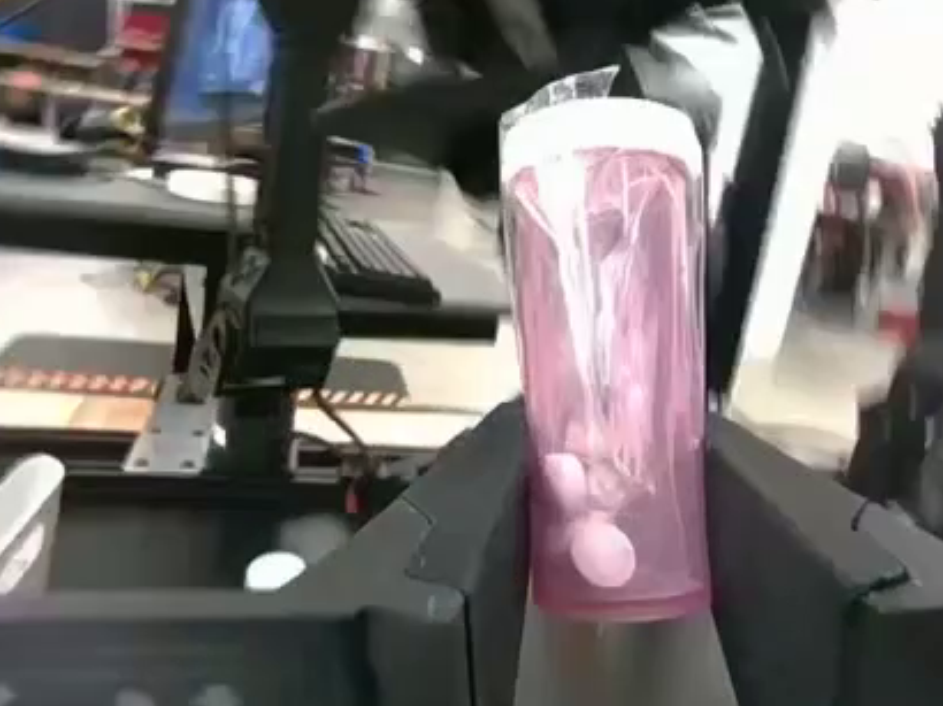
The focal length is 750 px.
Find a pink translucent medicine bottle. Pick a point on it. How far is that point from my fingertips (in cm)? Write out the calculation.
Where the fingertips would meet: at (614, 438), depth ≈ 11.0 cm
Pink translucent medicine bottle: at (603, 357), depth ≈ 9.2 cm
Ahead = object depth - fingertip depth = 9.2 - 11.0 = -1.8 cm
Right of the fingertips ≈ -0.3 cm
Down from the fingertips ≈ -1.3 cm
Straight-line distance = √(ahead² + right² + down²) = √((-1.8)² + (-0.3)² + (-1.3)²) = 2.2 cm
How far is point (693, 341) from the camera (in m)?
0.10
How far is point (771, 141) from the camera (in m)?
0.55
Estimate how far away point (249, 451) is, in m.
0.54
